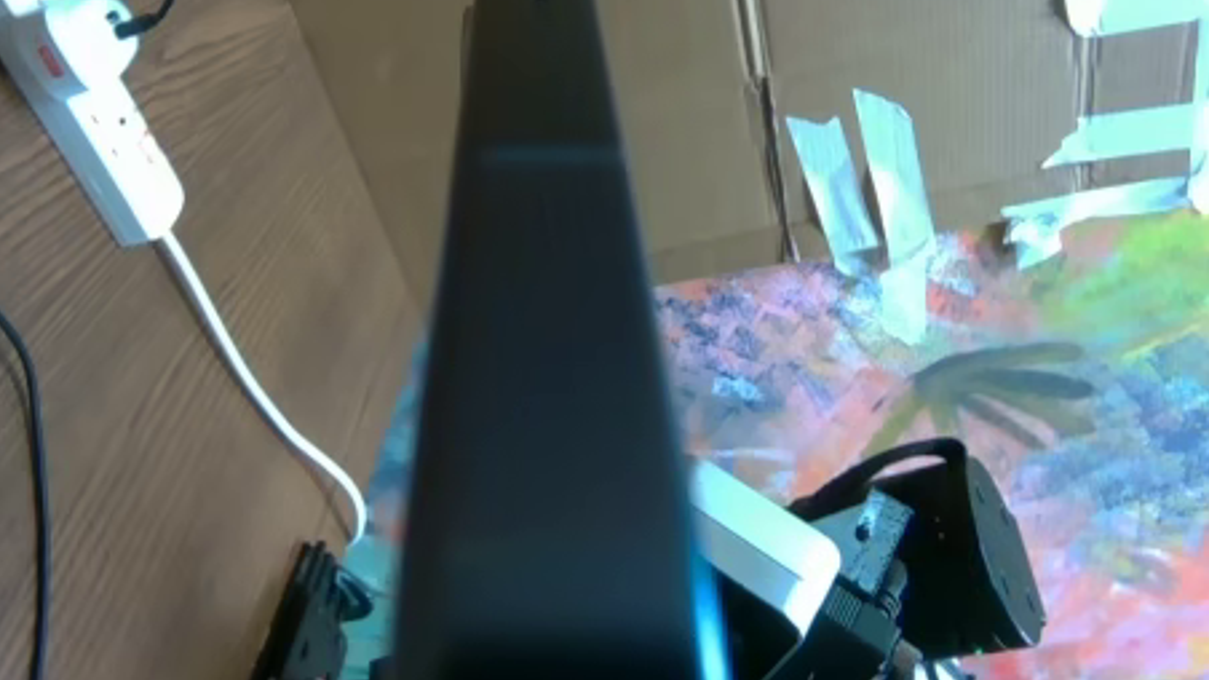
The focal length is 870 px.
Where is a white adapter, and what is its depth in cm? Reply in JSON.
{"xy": [44, 25], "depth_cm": 46.1}
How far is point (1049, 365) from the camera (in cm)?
105.5
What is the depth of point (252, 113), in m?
0.759
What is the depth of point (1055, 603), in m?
1.296
